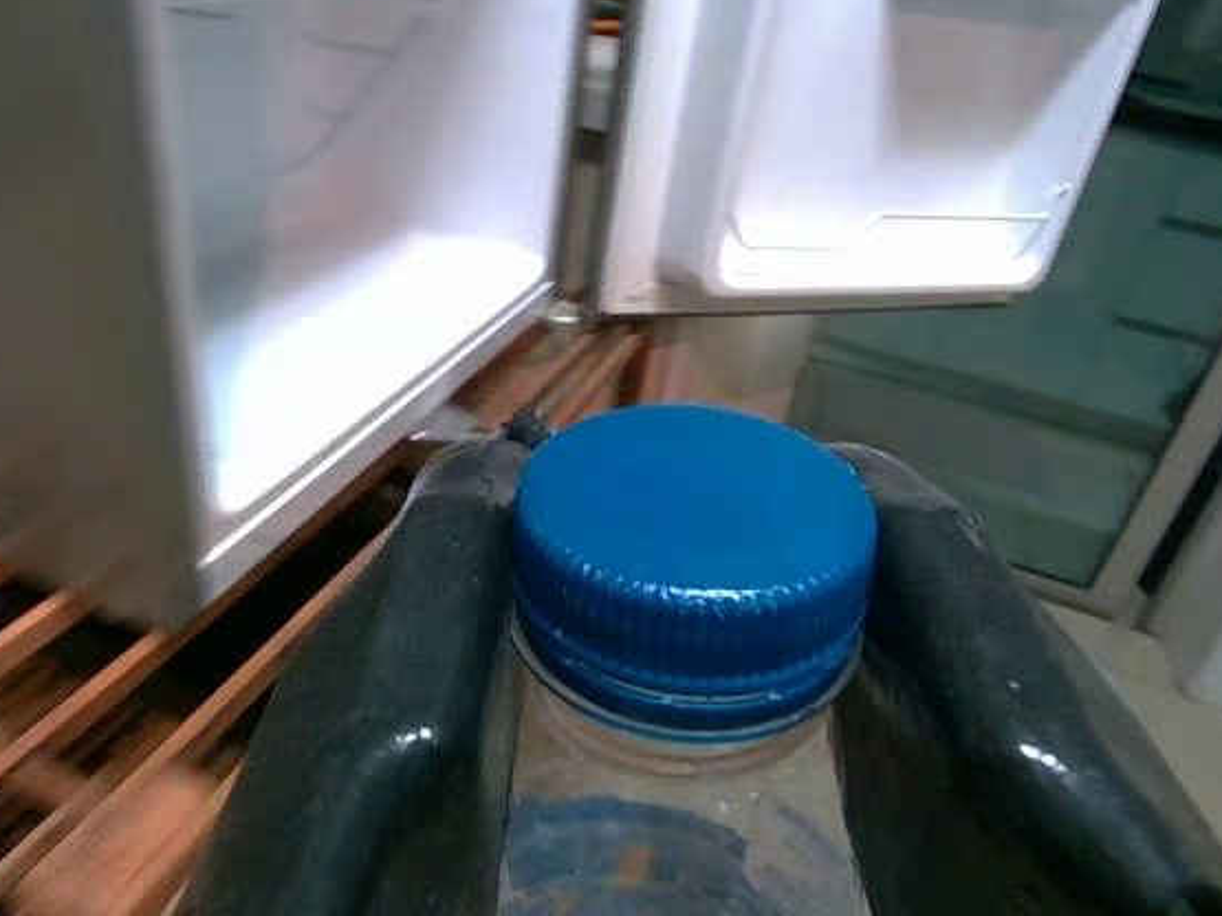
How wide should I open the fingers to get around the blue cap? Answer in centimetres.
2.7
